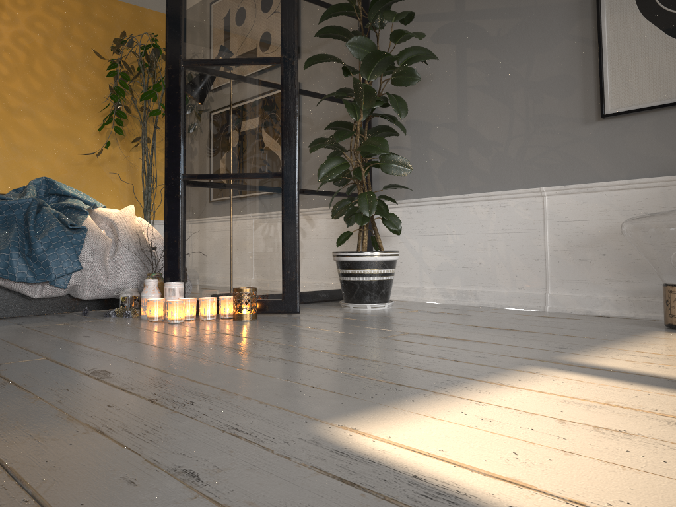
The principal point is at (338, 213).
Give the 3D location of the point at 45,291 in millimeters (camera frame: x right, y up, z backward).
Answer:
(-1379, -367, -2750)

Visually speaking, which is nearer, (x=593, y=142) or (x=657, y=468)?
(x=657, y=468)

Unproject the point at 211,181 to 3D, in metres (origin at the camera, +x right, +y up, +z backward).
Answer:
(-0.60, 0.15, -2.79)

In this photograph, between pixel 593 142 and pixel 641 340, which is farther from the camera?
pixel 593 142

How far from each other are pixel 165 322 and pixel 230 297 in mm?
303

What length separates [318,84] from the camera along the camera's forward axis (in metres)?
3.47

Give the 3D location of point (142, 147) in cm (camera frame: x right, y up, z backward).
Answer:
(-170, 58, -509)

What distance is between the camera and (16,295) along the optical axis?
2.77 m

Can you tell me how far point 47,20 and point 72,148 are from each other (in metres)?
1.10

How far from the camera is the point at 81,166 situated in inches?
201

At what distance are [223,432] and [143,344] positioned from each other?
3.42ft

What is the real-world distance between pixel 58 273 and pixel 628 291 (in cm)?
258

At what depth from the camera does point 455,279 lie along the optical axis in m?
3.23

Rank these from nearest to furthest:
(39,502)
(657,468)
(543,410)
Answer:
(39,502)
(657,468)
(543,410)

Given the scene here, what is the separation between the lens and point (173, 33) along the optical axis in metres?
2.83

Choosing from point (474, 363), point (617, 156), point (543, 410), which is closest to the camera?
point (543, 410)

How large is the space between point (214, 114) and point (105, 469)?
2167 mm

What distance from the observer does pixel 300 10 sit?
11.2 feet

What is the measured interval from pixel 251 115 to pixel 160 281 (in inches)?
36.7

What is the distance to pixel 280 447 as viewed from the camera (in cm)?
91

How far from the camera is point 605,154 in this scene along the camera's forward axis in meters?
2.65

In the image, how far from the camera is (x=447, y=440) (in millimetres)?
934

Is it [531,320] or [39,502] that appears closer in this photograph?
[39,502]
